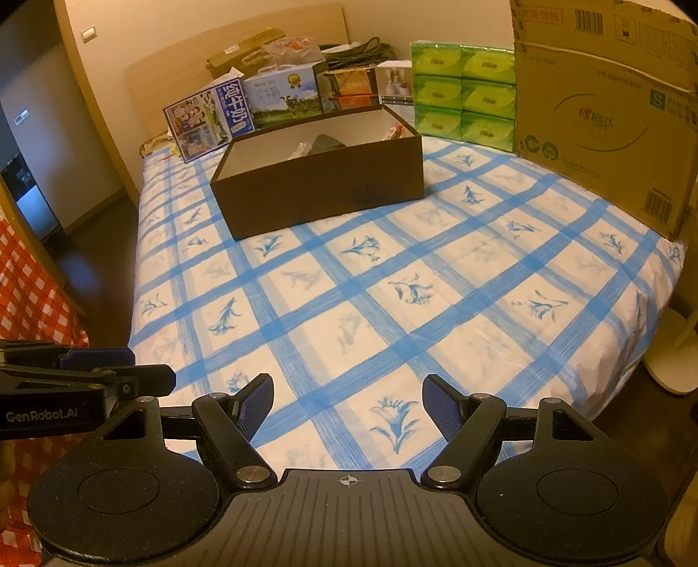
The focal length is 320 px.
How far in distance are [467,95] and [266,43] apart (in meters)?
1.221

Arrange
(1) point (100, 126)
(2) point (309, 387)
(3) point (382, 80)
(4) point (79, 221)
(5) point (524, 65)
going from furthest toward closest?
(4) point (79, 221) > (1) point (100, 126) > (3) point (382, 80) > (5) point (524, 65) > (2) point (309, 387)

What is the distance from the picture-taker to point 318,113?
94.1 centimetres

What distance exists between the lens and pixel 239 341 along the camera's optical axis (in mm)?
383

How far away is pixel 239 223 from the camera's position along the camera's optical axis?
513 mm

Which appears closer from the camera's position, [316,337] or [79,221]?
[316,337]

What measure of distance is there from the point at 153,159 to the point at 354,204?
112.2cm

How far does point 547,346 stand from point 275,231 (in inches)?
17.36

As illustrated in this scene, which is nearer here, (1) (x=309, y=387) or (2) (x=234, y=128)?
(1) (x=309, y=387)

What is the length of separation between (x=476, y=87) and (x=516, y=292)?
1.696ft

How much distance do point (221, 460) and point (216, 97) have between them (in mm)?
1149

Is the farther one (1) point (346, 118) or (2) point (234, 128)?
(2) point (234, 128)

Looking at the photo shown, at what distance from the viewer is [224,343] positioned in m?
0.386

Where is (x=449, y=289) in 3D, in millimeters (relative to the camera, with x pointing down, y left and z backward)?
(-14, -122, -384)

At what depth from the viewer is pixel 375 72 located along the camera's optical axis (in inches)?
28.60

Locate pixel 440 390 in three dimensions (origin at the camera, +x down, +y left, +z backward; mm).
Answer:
(33, -35, -116)

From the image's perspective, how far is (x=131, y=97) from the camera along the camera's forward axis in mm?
1205

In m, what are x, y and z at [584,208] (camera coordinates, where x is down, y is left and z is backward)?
(-0.164, -0.415, -0.446)

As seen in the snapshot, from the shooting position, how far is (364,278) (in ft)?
1.381

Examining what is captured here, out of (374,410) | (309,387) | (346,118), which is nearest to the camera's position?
(374,410)

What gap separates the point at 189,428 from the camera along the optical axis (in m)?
0.082

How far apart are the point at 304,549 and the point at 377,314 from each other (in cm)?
34.2

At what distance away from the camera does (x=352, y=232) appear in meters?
0.493
